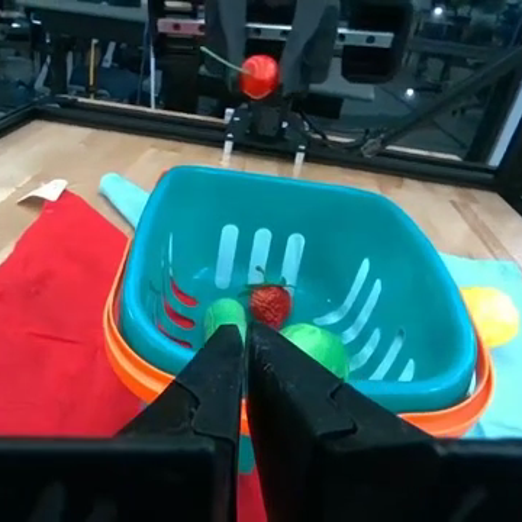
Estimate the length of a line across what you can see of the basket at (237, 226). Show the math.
True span ≈ 15.5 cm
Edge pixels: (128, 259), (467, 315)
Span in the image = √((467 − 128)² + (315 − 259)²) = 344 px
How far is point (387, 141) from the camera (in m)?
0.70
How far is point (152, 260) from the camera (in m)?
0.25
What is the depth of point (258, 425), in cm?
8.2
